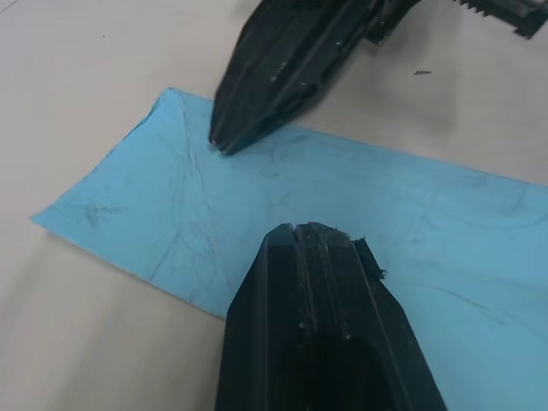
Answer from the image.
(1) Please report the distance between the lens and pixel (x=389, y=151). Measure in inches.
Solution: 4.5 in
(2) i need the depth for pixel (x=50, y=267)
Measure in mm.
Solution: 97 mm
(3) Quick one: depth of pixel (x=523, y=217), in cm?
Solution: 9.7 cm
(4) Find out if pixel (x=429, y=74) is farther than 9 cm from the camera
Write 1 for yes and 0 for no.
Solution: 1
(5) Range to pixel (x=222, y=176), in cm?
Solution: 11.0 cm
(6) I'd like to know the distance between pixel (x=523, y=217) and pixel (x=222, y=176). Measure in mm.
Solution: 92 mm
